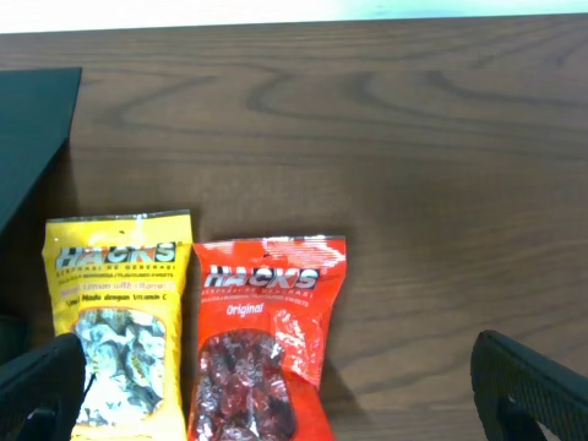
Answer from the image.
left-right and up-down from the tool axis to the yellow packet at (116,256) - 11.8 centimetres left, 7.9 centimetres down.
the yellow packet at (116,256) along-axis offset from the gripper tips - 18.7 centimetres.
